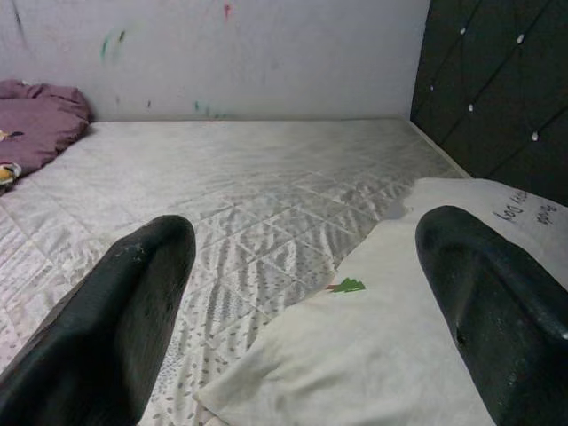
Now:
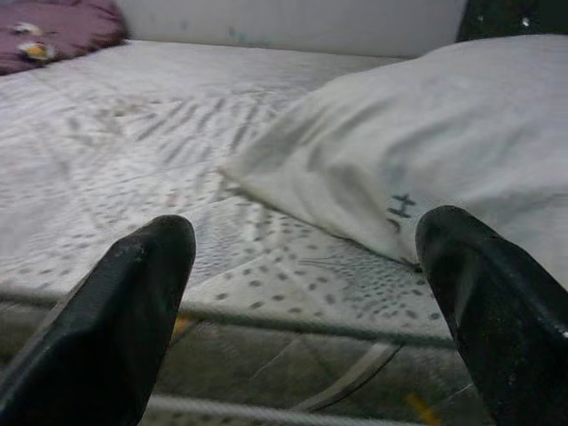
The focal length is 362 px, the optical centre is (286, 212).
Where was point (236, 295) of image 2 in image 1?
out of view
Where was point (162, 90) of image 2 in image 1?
[134, 222]
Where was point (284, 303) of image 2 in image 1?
out of view
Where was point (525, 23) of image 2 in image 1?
[470, 109]
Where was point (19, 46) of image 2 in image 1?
out of view
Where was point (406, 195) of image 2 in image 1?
out of view
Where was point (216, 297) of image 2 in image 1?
out of view
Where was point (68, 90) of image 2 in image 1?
[40, 234]
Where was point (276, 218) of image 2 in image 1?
out of view
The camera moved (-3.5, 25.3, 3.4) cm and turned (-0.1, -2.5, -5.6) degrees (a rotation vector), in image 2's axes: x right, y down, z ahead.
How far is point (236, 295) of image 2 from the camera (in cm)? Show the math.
In image 1: out of view, so can't triangulate
Depth by eye ≈ 27.4 cm
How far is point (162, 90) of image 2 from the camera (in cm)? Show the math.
In image 1: (134, 222)
Lens distortion: small
Without the rotation = (134, 222) rotated by (0.1, 2.5, 5.6) degrees = (152, 207)
Disparity in y = 207 − 90 = 117 px
Pixels from centre = 207 − 212 = -5 px
Depth = (focal length × move down − pixels from centre × move ahead) ÷ disparity = (362 × 25.3 − (-5) × 3.4) ÷ 117 = (9158.6 − (-17)) ÷ 117 = 9175.6 ÷ 117 = 78.4 cm
